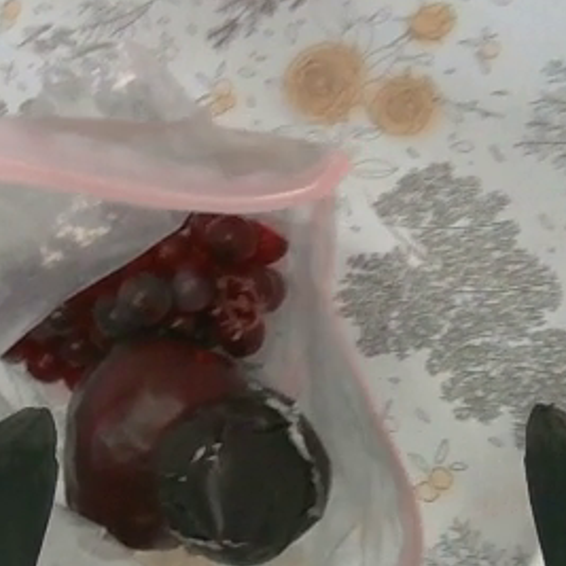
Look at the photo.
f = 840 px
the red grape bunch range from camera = 32.9 cm.
